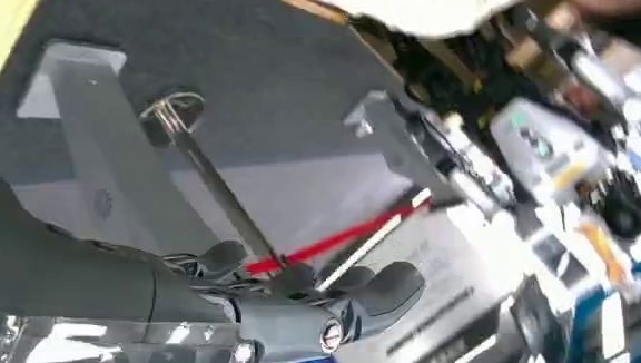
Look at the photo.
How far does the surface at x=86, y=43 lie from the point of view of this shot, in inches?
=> About 63.5 inches.
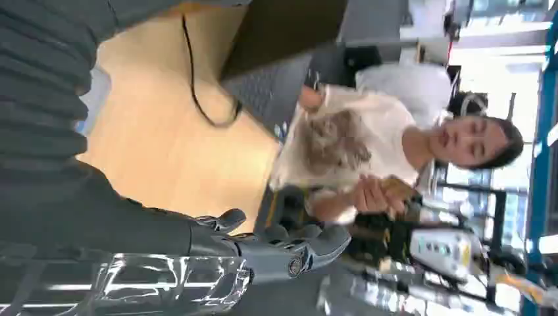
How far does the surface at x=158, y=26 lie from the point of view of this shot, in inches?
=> About 14.9 inches.
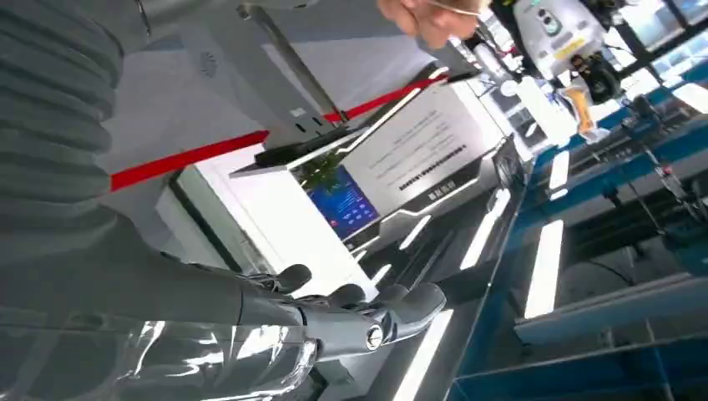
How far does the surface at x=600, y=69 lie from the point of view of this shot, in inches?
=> About 66.1 inches.
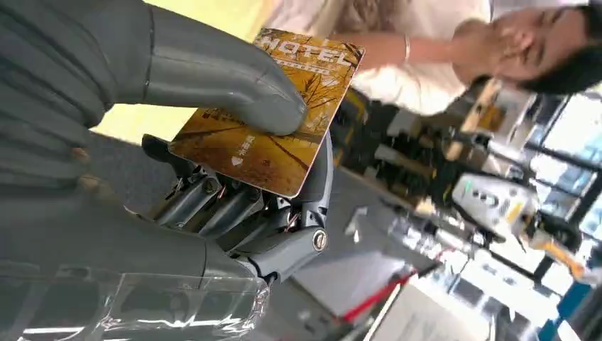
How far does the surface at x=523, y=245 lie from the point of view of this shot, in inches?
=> About 63.9 inches.
